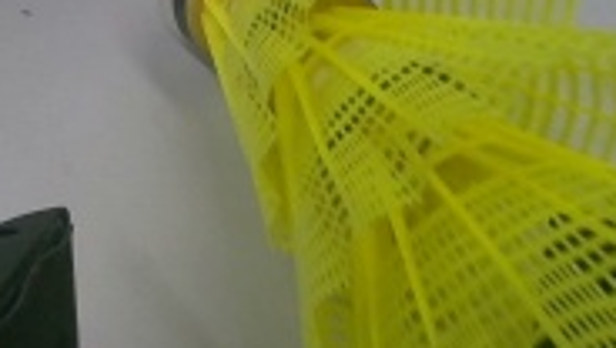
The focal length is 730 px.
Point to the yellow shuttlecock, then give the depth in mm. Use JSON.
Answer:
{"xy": [470, 222], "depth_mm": 74}

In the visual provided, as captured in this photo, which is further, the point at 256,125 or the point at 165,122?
the point at 165,122

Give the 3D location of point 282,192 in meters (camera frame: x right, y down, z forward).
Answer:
(-0.003, 0.002, 0.088)

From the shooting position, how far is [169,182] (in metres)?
0.14

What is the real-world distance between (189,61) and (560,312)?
0.11 m

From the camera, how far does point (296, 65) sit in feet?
0.29

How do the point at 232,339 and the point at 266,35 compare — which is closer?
the point at 266,35

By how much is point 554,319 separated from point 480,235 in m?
0.01

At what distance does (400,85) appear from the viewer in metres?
0.08

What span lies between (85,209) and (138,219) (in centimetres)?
1.1

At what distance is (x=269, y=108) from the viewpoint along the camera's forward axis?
91 millimetres

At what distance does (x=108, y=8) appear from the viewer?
17.2cm

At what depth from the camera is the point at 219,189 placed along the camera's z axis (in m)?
0.14

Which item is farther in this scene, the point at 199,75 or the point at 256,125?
the point at 199,75

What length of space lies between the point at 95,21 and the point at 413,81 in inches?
4.32

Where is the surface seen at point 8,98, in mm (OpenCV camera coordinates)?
(-65, -16, 152)

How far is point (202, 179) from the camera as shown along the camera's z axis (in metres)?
0.14

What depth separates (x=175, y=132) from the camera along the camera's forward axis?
0.488 ft
